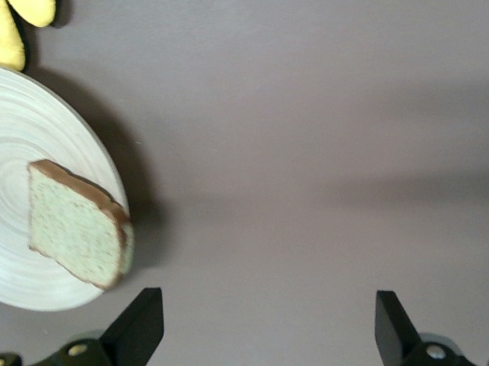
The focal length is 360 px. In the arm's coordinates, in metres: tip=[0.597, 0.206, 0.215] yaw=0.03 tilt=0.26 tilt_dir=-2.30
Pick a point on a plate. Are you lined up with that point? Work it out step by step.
Plate: at (36, 125)
Going straight down, the gripper lands at: (320, 162)
Error right in the picture: about -0.296 m
Error up in the picture: about 0.039 m
Picture right, in the arm's axes = (cos(yaw), sin(yaw)) = (cos(0.03), sin(0.03)) = (1.000, 0.030)
Picture up, in the arm's axes = (-sin(yaw), cos(yaw)) = (-0.030, 1.000)
Move = error right * picture right + error up * picture up = -0.296 * (1.000, 0.030) + 0.039 * (-0.030, 1.000) = (-0.297, 0.030) m
Goal = tip + move = (0.597, 0.206) + (-0.297, 0.030) = (0.300, 0.236) m
Distance to move = sqrt((-0.297)^2 + 0.030^2) = 0.299 m
Lined up (within 0.02 m)? 0.299 >= 0.02, so no
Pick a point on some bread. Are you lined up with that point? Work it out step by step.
Bread: at (80, 228)
Going straight down, the gripper lands at: (320, 162)
Error right in the picture: about -0.252 m
Error up in the picture: about -0.068 m
Picture right, in the arm's axes = (cos(yaw), sin(yaw)) = (cos(0.03), sin(0.03)) = (1.000, 0.030)
Picture up, in the arm's axes = (-sin(yaw), cos(yaw)) = (-0.030, 1.000)
Move = error right * picture right + error up * picture up = -0.252 * (1.000, 0.030) + (-0.068) * (-0.030, 1.000) = (-0.250, -0.076) m
Goal = tip + move = (0.597, 0.206) + (-0.250, -0.076) = (0.347, 0.130) m
Distance to move = sqrt((-0.250)^2 + (-0.076)^2) = 0.261 m
Lined up (within 0.02 m)? 0.261 >= 0.02, so no
